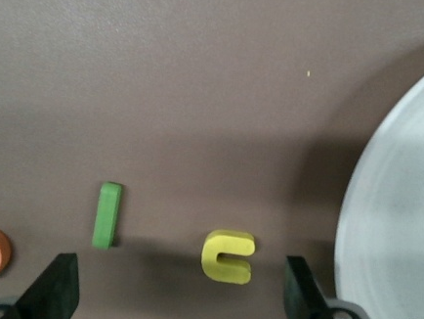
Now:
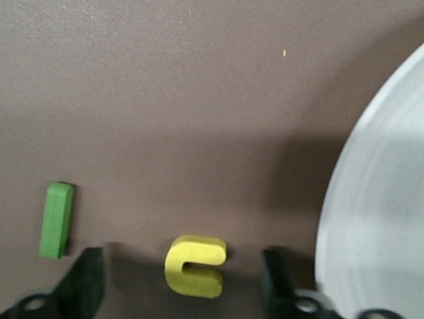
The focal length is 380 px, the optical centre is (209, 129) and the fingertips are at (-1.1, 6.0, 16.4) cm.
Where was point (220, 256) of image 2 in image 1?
[249, 248]
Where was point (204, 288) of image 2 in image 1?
[236, 275]
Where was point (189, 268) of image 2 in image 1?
[223, 258]
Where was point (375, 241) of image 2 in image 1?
[383, 235]
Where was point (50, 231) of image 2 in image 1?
[102, 225]
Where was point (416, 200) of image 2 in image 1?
[420, 201]
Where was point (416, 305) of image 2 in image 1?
[418, 290]
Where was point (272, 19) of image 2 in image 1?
[297, 44]
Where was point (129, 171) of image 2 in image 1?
[170, 173]
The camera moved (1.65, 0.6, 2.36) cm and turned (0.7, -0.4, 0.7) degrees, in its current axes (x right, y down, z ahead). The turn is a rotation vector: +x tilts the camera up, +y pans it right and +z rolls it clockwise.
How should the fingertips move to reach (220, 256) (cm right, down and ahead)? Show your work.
Match in image 1: (249, 248)
Lens distortion: small
Without the rotation = (249, 248) rotated by (-0.7, 0.4, -0.7) degrees = (253, 253)
Shift in x = 253 − 220 = 33 px
Pixels from centre = 253 − 209 = 44 px
Depth = (focal length × move right − pixels from centre × move ahead) ÷ shift = (380 × 1.65 − 44 × 2.36) ÷ 33 = (627 − 103.84) ÷ 33 = 523.16 ÷ 33 = 15.9 cm
Right of the camera = (x − centre x) × depth ÷ focal length = (220 − 209) × 15.9 ÷ 380 = 0.5 cm
Down from the camera = (y − centre y) × depth ÷ focal length = (256 − 129) × 15.9 ÷ 380 = 5.3 cm
Offset = (right, down, depth) − fingertips = (0.5, 5.3, 15.9) − (-1.1, 6.0, 16.4) = (1.6, -0.7, -0.5) cm
If I closed now, would that point be between the fingertips? yes
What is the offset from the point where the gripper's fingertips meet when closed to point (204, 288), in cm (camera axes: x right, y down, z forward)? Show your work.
Match in image 1: (236, 275)
Lens distortion: small
Without the rotation = (236, 275) rotated by (-0.7, 0.4, -0.7) degrees = (241, 280)
Shift in x = 241 − 204 = 37 px
Pixels from centre = 241 − 209 = 32 px
Depth = (focal length × move right − pixels from centre × move ahead) ÷ shift = (380 × 1.65 − 32 × 2.36) ÷ 37 = (627 − 75.52) ÷ 37 = 551.48 ÷ 37 = 14.9 cm
Right of the camera = (x − centre x) × depth ÷ focal length = (204 − 209) × 14.9 ÷ 380 = -0.2 cm
Down from the camera = (y − centre y) × depth ÷ focal length = (288 − 129) × 14.9 ÷ 380 = 6.2 cm
Offset = (right, down, depth) − fingertips = (-0.2, 6.2, 14.9) − (-1.1, 6.0, 16.4) = (0.9, 0.2, -1.5) cm
If I closed now, would that point be between the fingertips? yes
